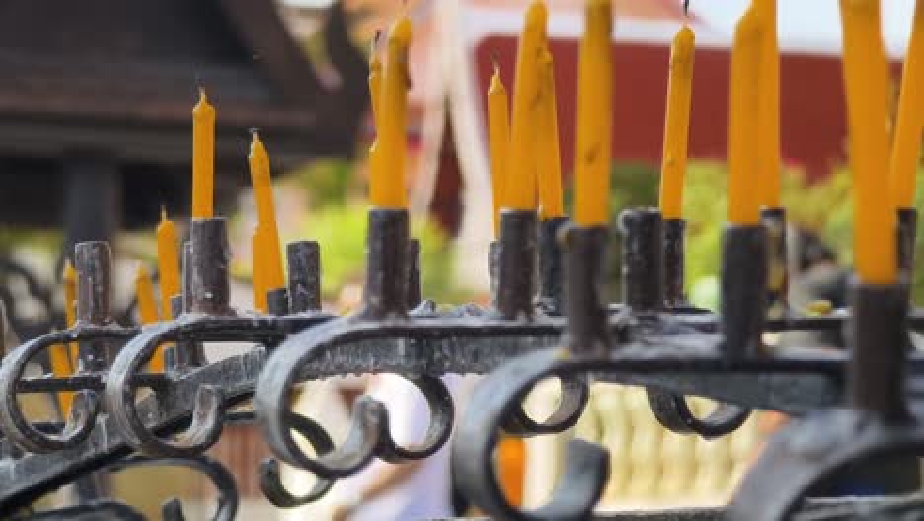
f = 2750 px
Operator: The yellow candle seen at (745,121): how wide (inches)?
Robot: About 0.3 in
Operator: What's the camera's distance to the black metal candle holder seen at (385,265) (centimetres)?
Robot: About 86.1 cm
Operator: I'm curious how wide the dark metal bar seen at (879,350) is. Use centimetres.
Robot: About 1.5 cm
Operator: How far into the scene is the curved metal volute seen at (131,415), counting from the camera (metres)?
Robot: About 1.003 m
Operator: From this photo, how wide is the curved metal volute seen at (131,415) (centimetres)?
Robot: About 4.6 cm
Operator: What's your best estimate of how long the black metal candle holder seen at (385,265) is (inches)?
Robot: About 1.3 in
